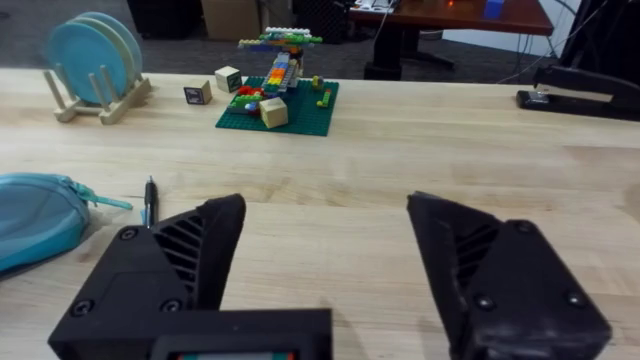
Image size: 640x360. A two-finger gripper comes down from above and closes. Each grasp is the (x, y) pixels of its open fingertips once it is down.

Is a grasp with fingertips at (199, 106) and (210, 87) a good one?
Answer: No

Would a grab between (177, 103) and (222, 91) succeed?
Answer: Yes

